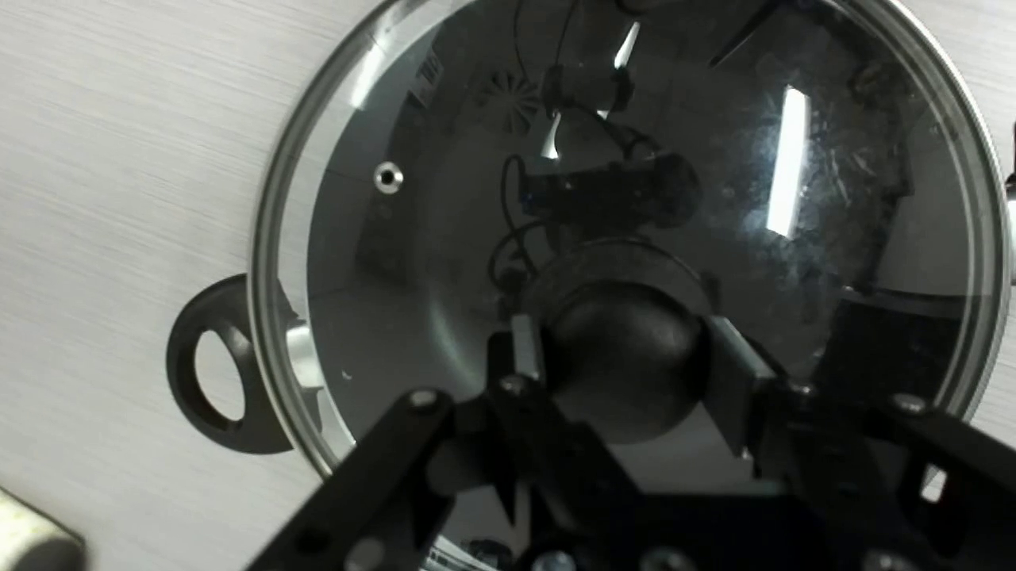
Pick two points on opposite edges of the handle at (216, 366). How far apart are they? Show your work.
Physical span ≈ 7.6 cm
Opposite edges: (197, 294), (240, 451)
Apparent span = sqrt((240 - 197)^2 + (451 - 294)^2) = 163 px
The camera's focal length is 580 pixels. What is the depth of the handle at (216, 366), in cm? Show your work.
Distance from the camera = focal length * physical span / apparent span = 580 * 7.6 / 163 = 27.0 cm
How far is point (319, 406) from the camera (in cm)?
23.2
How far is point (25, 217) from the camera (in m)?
0.40
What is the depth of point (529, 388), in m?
0.12
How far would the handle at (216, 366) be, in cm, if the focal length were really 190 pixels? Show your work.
Distance from the camera = focal length * physical span / apparent span = 190 * 7.6 / 163 = 8.9 cm
